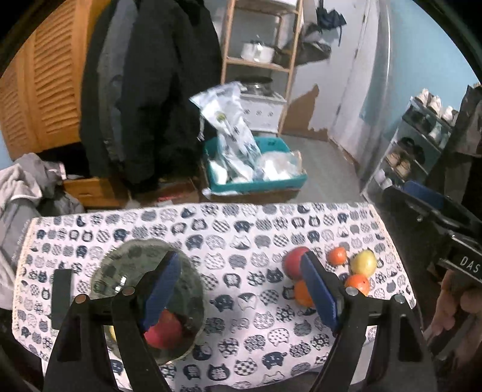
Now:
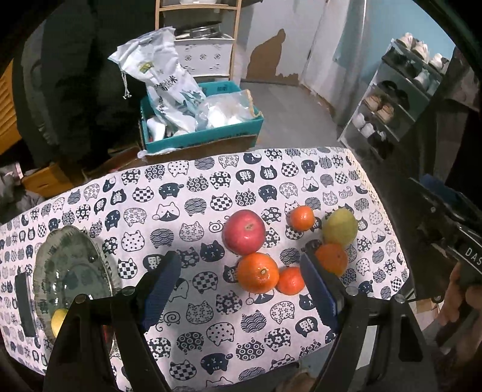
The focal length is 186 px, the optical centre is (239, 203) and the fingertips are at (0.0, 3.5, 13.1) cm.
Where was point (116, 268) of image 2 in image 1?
[201, 281]
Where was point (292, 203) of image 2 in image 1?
[330, 245]
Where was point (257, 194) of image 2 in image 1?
[306, 236]
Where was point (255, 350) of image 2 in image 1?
[304, 349]
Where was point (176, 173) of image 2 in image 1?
[248, 213]
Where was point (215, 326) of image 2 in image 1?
[275, 331]
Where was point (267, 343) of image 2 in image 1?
[313, 344]
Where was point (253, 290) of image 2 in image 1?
[303, 305]
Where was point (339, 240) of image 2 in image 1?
[362, 272]
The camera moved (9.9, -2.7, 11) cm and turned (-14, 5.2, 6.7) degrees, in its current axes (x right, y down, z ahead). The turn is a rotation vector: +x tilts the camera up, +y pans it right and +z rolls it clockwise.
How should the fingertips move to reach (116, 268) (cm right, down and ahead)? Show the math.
Same point in image 1: (201, 281)
Lens distortion: too large to triangulate
Depth ≈ 23.2 cm
Right of the camera ≈ -19.4 cm
Down from the camera ≈ 10.3 cm
From the fingertips = (right, down, depth) - fingertips = (-19.4, 10.3, 23.2) - (0.0, 3.5, 13.1) = (-19.4, 6.8, 10.1) cm
Would the fingertips close on that exact spot? no
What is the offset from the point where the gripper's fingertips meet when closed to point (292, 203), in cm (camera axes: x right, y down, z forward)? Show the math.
Same point in image 1: (330, 245)
Lens distortion: too large to triangulate
Depth ≈ 37.4 cm
Right of the camera ≈ 10.8 cm
Down from the camera ≈ 0.1 cm
From the fingertips = (right, down, depth) - fingertips = (10.8, 0.1, 37.4) - (0.0, 3.5, 13.1) = (10.8, -3.4, 24.3) cm
Would the fingertips close on that exact spot? no
